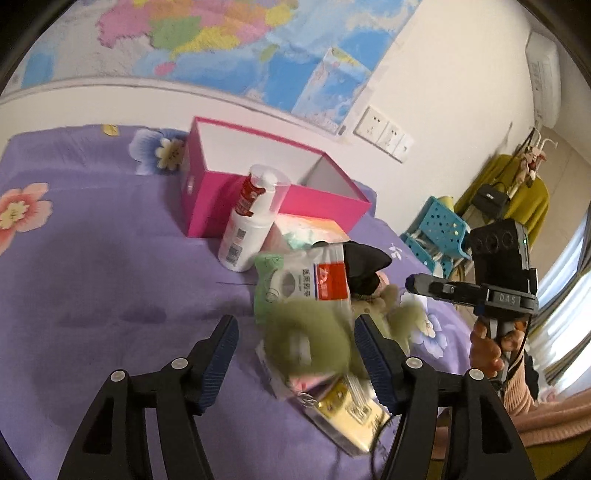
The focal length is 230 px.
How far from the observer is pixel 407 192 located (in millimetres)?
771

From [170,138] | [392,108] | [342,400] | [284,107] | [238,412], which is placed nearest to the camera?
[238,412]

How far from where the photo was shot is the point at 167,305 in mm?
179

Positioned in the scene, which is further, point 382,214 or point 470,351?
point 382,214

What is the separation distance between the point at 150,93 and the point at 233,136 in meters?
0.19

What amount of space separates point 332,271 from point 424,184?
0.81 meters

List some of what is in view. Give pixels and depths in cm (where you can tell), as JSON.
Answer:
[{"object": "green plush toy", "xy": [310, 343]}, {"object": "green limb", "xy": [406, 310]}, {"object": "yellow sachet", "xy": [344, 410], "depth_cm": 15.9}, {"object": "purple flowered sheet", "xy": [92, 277]}, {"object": "open pink box", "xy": [207, 207], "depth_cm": 23.3}, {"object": "white pump bottle", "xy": [244, 236], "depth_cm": 22.3}]

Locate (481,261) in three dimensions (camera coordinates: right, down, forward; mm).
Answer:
(230, 2, 215)

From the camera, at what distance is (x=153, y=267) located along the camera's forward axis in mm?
198

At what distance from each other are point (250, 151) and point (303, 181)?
0.15 m

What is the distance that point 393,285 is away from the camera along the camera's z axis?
0.27 meters

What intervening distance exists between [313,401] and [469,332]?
1.599ft

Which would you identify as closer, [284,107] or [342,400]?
[342,400]

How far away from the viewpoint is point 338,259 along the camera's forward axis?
201mm

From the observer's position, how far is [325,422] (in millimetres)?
151

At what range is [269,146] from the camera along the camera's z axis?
0.38 metres

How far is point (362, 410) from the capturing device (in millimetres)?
164

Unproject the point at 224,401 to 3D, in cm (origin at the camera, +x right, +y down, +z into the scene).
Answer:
(-5.7, 11.1, 14.6)
